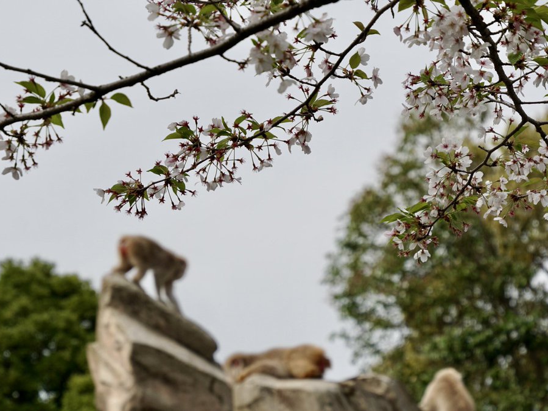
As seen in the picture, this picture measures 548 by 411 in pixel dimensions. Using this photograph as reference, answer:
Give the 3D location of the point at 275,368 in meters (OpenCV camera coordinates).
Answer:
(0.03, 3.10, 13.84)

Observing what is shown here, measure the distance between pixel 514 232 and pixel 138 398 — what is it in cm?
1262

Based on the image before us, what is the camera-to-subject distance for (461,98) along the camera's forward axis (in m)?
3.52

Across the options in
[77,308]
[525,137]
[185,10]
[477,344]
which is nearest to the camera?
[185,10]

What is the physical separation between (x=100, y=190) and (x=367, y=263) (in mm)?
19467

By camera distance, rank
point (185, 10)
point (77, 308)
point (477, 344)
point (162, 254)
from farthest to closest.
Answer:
1. point (77, 308)
2. point (477, 344)
3. point (162, 254)
4. point (185, 10)

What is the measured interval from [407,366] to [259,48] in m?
19.2

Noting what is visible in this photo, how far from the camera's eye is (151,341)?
12924 millimetres

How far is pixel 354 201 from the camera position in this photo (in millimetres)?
22616

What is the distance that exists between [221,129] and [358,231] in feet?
63.9

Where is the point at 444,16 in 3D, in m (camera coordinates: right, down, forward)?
(0.69, -0.77, 2.97)

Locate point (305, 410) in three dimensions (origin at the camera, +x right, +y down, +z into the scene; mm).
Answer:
(546, 3509, 12448)

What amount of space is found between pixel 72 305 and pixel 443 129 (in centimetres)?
1523

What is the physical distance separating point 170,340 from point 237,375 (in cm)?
161

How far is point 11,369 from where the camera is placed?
24.8 m

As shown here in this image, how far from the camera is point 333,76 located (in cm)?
323

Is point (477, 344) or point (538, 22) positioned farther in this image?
point (477, 344)

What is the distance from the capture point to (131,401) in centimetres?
1202

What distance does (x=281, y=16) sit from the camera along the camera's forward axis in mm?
2547

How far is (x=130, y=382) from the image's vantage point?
12.1 metres

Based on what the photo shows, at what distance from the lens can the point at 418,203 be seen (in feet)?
12.2

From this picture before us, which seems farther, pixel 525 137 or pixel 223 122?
pixel 525 137

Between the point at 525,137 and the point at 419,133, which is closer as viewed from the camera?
the point at 525,137
